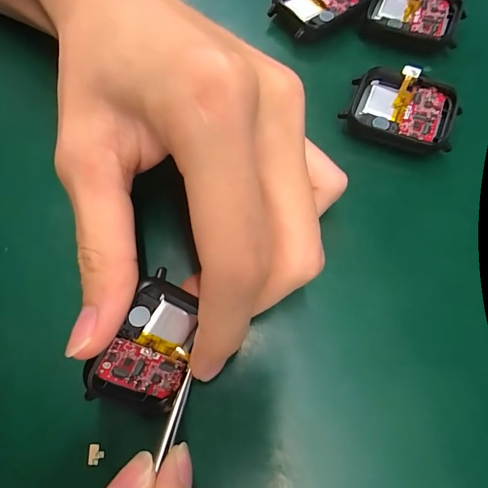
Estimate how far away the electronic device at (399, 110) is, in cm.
15.8
